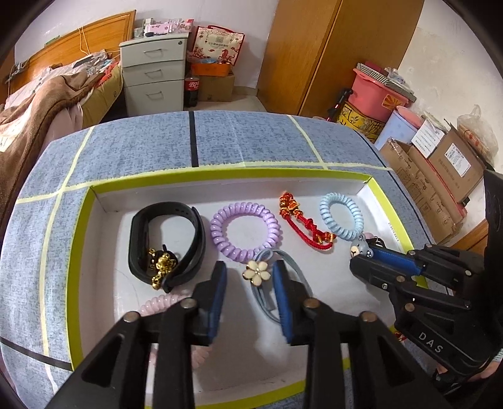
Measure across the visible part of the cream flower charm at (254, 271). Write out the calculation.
True span ≈ 1.6 cm
Edge pixels: (246, 267), (269, 278)
Apparent span = √((269 - 246)² + (278 - 267)²) = 25 px
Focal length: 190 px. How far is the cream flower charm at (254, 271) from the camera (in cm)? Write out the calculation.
Distance from the camera = focal length · true span / apparent span = 190 · 1.6 / 25 = 12.2 cm
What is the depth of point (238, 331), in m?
0.107
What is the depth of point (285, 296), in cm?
8.6
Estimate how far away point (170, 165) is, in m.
0.174
